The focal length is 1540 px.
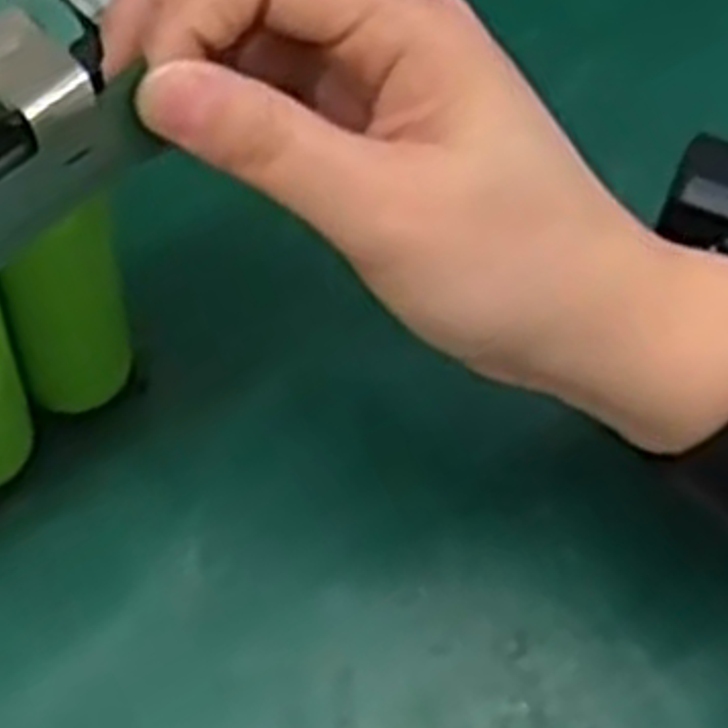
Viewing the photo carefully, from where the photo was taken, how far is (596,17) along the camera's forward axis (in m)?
0.495

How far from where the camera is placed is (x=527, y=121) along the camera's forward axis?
33.0 cm

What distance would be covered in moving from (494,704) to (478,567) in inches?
1.39

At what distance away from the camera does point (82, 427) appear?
410mm

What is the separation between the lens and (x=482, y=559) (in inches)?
15.99

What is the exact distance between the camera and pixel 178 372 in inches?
16.60

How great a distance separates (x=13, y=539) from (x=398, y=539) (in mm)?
101

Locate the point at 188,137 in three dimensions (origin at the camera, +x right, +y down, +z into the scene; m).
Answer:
(-0.036, -0.046, 0.312)

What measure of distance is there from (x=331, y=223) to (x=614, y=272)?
6.1 centimetres

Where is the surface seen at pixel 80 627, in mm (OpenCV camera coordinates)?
(-72, 66, 389)

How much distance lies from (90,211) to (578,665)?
164 mm

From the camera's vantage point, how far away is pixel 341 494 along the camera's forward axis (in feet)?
1.362

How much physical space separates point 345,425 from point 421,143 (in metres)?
0.125

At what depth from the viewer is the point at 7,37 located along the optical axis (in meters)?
0.297

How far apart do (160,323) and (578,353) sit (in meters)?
0.135

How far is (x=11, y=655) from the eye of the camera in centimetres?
38.8

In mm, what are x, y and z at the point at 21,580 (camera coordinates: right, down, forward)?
(-88, 56, 395)

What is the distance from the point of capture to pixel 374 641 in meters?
0.393

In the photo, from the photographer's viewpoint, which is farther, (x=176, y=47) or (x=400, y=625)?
(x=400, y=625)
